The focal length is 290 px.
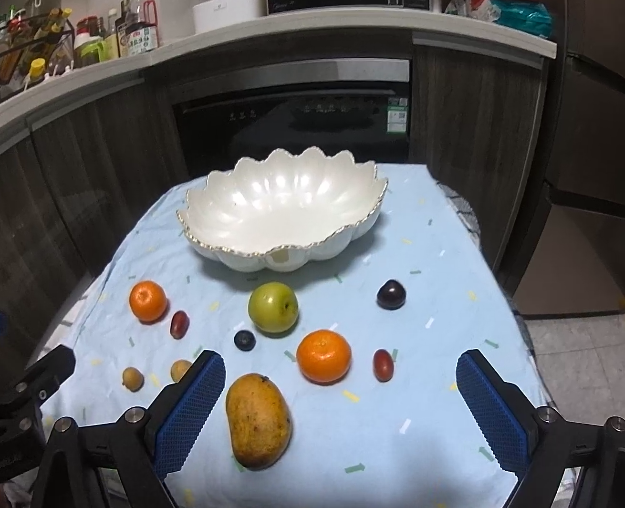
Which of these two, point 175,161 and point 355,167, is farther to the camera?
point 175,161

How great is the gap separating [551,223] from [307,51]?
0.69 meters

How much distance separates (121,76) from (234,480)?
760 millimetres

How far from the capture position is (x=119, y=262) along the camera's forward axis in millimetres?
396

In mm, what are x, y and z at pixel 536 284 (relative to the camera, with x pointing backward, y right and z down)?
(-653, 629, 79)

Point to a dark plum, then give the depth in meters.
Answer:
(391, 295), 0.279 meters

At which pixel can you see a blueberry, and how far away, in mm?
[244,340], 265 mm

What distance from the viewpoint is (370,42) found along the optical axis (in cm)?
48.6

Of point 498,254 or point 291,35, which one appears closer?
point 291,35

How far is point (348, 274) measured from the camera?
335 mm

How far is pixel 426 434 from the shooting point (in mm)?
180

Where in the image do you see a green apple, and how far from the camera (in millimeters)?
(272,308), 259 millimeters

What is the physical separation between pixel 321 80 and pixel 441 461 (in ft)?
2.19

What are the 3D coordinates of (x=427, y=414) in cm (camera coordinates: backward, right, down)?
(-19.4, 8.8, 12.6)

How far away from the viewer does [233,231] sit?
42.2cm

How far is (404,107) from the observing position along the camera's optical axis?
1.851 feet

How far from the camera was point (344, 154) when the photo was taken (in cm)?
45.5

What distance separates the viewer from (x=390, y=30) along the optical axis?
0.46 m

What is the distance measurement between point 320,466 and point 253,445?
5.3cm

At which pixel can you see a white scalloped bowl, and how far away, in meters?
[336,239], 0.294 meters

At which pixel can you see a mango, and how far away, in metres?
(258,420), 0.181 metres

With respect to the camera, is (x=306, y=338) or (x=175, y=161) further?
(x=175, y=161)
